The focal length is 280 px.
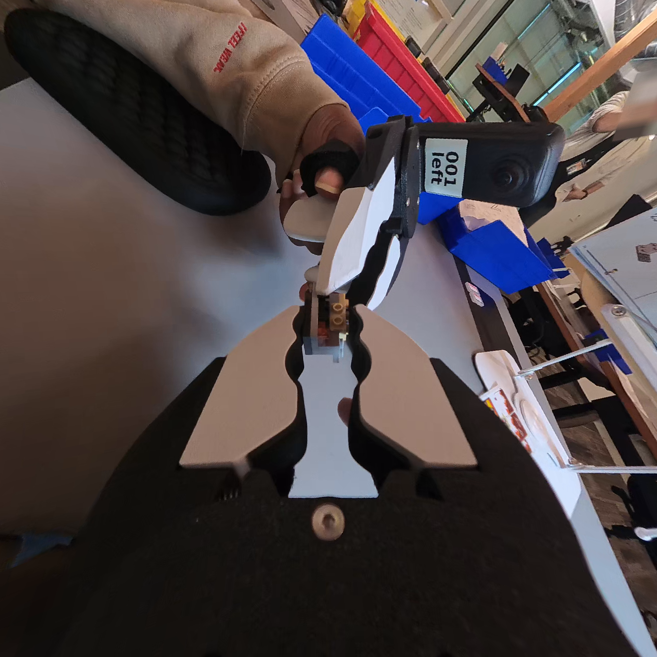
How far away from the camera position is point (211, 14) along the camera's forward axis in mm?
207

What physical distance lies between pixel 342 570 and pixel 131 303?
0.171 m

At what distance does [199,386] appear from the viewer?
0.272 feet

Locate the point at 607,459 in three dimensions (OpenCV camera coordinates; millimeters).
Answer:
(3177, 1486, 3139)

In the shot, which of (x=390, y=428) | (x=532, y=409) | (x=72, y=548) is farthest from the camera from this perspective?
(x=532, y=409)

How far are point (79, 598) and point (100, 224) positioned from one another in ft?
0.625

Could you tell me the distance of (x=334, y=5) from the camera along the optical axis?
78.4cm

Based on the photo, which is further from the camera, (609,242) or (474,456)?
(609,242)

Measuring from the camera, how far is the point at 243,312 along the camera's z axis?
0.201 meters

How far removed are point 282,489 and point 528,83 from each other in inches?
277.79

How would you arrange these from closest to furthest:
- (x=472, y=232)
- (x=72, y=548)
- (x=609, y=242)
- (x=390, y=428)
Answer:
1. (x=390, y=428)
2. (x=72, y=548)
3. (x=609, y=242)
4. (x=472, y=232)

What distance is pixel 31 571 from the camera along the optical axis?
0.091 meters

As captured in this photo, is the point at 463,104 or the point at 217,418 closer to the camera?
the point at 217,418

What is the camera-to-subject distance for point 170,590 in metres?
0.042

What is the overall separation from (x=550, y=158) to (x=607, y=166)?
279.3 centimetres

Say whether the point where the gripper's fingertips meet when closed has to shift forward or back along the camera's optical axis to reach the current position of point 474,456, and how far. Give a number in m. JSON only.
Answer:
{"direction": "back", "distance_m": 0.080}

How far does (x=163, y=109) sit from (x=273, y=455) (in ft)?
0.926

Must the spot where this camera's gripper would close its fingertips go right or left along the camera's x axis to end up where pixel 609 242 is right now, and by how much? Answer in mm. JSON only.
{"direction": "right", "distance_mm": 343}

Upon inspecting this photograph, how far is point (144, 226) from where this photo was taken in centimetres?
18.4

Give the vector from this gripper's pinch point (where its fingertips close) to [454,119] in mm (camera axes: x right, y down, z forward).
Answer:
(288, -468, 485)

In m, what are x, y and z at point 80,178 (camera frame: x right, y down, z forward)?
(-0.156, -0.094, 0.173)

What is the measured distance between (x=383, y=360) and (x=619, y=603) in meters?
0.525

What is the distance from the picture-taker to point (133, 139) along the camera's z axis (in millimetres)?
191

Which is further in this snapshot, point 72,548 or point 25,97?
point 25,97

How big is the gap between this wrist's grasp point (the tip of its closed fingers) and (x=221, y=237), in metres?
0.131

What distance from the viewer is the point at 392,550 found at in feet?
0.151

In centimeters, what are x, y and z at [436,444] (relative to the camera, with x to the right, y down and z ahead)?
(2.6, 2.8, 6.7)
